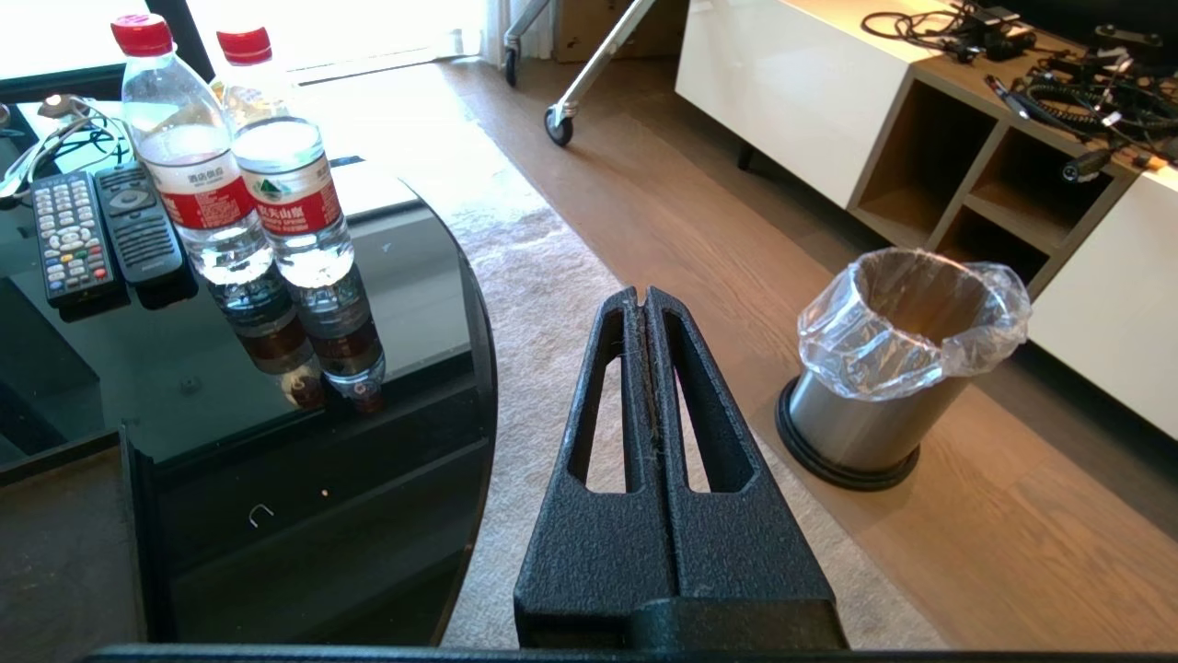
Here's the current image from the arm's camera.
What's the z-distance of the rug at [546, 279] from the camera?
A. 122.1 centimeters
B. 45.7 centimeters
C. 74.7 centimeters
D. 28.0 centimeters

A

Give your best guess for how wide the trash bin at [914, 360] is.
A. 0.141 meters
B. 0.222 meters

B

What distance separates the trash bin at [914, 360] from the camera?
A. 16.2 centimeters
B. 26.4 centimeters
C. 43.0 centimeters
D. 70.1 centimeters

D

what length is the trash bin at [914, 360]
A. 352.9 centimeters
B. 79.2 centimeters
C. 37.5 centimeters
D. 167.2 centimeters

C

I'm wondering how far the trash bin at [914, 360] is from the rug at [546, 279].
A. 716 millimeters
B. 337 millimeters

A

